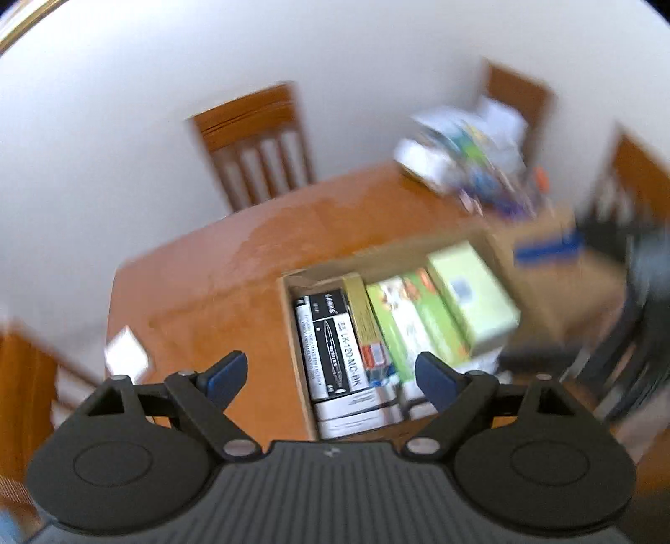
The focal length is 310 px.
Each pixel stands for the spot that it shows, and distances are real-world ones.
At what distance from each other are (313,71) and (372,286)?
101.5cm

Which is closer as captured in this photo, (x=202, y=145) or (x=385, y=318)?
(x=385, y=318)

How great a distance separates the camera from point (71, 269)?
1135 mm

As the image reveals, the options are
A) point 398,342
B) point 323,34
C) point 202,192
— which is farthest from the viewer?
point 202,192

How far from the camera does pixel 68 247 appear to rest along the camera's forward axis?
3.479 feet

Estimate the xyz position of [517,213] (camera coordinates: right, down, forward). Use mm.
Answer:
(371, -137, 537)

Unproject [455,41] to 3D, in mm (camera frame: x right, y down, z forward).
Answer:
(567, -1104, 1032)

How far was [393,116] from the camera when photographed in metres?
1.249

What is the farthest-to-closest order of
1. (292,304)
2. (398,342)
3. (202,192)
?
(202,192) → (292,304) → (398,342)

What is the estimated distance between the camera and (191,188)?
115.6cm

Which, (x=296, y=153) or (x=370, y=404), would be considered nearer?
(x=370, y=404)

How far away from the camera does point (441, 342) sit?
0.349 meters

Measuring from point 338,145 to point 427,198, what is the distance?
0.800 m

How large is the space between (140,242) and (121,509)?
1.460 m

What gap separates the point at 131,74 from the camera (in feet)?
2.460

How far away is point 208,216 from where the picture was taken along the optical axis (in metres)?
1.274

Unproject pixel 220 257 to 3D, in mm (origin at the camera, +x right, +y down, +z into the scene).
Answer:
(-216, -47, 579)

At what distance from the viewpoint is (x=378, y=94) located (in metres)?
1.153

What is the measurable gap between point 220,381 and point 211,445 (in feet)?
0.186

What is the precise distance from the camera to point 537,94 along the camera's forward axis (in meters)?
0.888

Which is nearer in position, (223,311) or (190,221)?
(223,311)

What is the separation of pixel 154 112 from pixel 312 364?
1098 mm

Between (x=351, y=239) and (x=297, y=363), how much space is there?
30.5 centimetres
